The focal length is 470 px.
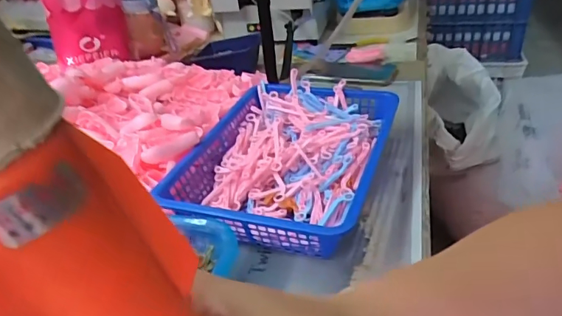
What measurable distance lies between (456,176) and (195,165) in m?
0.898

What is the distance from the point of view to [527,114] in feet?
3.698

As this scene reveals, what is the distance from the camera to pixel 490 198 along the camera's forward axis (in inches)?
51.21

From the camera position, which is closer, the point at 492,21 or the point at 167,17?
the point at 167,17

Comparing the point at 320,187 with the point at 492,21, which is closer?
the point at 320,187

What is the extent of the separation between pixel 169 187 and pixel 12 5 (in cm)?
89.2

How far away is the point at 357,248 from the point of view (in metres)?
0.477

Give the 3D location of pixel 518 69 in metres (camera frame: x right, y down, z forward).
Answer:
(0.728, -0.270, 1.440)

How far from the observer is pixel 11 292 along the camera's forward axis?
0.338 ft

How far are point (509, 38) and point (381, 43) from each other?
28.38 inches

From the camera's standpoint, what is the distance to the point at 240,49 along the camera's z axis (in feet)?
2.964

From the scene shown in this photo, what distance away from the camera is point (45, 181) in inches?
3.85

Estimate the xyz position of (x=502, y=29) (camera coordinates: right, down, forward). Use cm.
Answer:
(66.0, -38.3, 140.1)

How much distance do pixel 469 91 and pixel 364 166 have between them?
0.836m

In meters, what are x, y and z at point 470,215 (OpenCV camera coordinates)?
(0.535, 0.162, 1.329)

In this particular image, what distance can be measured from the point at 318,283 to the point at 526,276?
0.230 m

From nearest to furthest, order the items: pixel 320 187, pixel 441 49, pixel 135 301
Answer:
pixel 135 301 < pixel 320 187 < pixel 441 49

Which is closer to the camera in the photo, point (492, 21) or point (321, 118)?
point (321, 118)

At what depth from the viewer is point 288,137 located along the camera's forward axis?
23.84 inches

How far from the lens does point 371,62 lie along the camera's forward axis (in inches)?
33.27

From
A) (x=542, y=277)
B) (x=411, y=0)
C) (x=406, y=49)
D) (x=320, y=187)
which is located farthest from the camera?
(x=411, y=0)

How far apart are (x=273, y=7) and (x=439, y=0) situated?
66.9cm

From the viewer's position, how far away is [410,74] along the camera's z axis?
81.9cm
